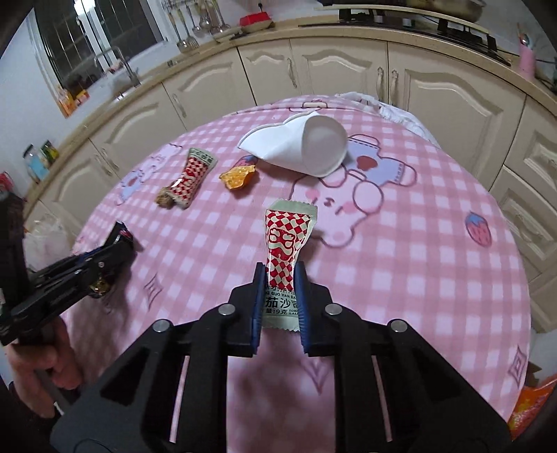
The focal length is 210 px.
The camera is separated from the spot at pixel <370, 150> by 19.1cm.
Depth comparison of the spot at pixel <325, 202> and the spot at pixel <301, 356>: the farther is the spot at pixel <325, 202>.
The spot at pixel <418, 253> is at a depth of 12.2cm.
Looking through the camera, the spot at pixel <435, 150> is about 17.3cm away.
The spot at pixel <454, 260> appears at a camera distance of 11.0cm.
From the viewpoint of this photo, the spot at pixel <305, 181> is 18.6cm away.
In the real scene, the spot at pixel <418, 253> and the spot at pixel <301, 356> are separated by 10.0cm, point to point.
